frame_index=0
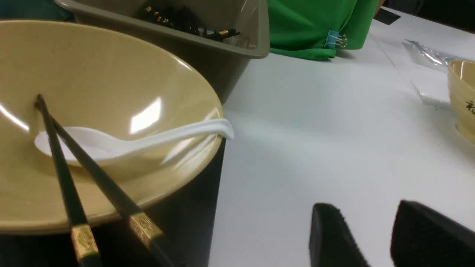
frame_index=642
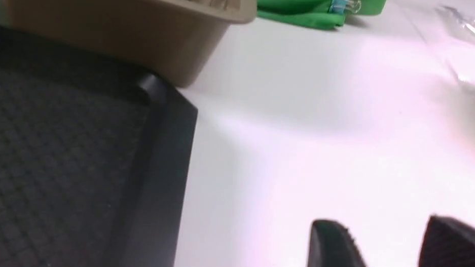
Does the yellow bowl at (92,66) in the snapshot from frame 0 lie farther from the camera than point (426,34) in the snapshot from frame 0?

no

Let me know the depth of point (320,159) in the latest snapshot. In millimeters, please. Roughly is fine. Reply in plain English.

Point (320,159) in the latest snapshot sits 413 mm from the camera.

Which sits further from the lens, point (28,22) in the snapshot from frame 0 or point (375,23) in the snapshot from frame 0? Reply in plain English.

When point (375,23) in the snapshot from frame 0 and point (28,22) in the snapshot from frame 0 are compared by camera distance, the farther is point (375,23) in the snapshot from frame 0.

